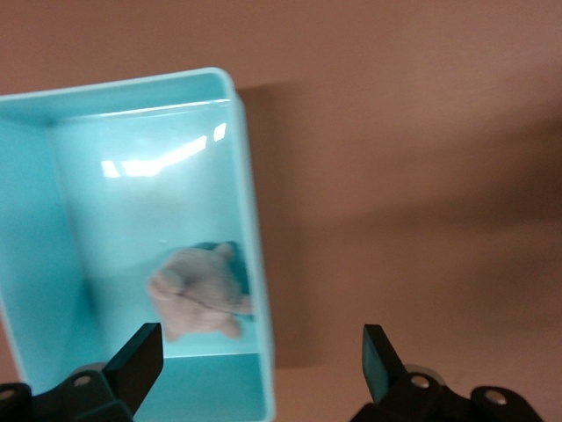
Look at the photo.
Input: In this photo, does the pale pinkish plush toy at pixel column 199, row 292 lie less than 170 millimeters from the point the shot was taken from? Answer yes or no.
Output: No
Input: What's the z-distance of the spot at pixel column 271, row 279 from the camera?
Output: 396 millimeters.
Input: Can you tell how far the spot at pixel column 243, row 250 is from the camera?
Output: The spot at pixel column 243, row 250 sits about 390 millimeters away.
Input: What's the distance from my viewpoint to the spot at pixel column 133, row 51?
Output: I'd estimate 351 millimeters.
